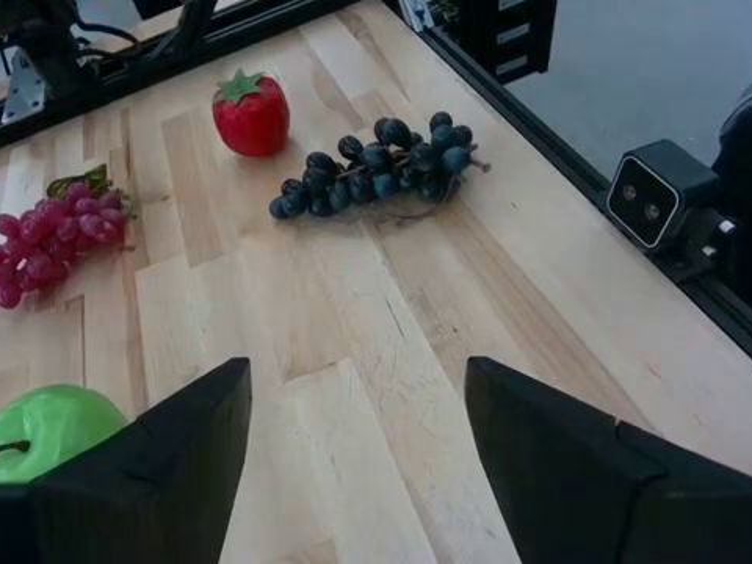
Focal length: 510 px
### will need to grip the strawberry at pixel column 251, row 115, how wide is it
Answer in a sentence.
The strawberry at pixel column 251, row 115 is roughly 63 mm across.

### Give me the direct distance from the strawberry at pixel column 251, row 115 to the green apple at pixel column 44, row 436. Answer in a sentence.
The strawberry at pixel column 251, row 115 and the green apple at pixel column 44, row 436 sit about 276 mm from each other.

### Work out how far the strawberry at pixel column 251, row 115 is from the camera's viewpoint. Answer in a sentence.
Looking through the camera, the strawberry at pixel column 251, row 115 is about 406 mm away.

